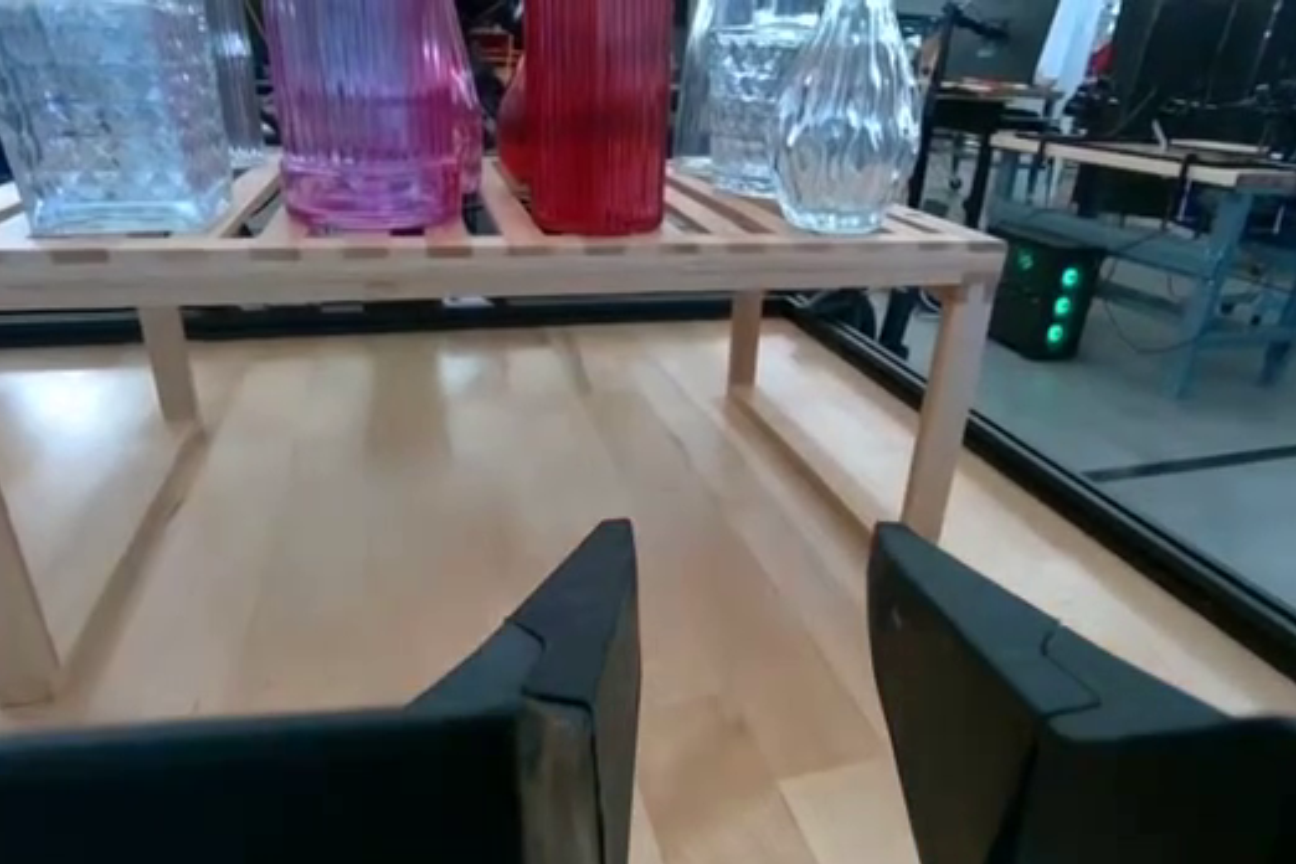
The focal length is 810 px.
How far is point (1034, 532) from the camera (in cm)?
44.4
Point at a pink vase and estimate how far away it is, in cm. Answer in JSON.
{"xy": [368, 53], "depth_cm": 26.9}
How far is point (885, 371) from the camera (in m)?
0.65
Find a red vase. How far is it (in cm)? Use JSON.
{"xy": [594, 38], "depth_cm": 27.8}
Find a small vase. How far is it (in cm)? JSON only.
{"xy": [847, 100], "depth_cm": 31.4}
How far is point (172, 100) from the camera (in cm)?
25.7
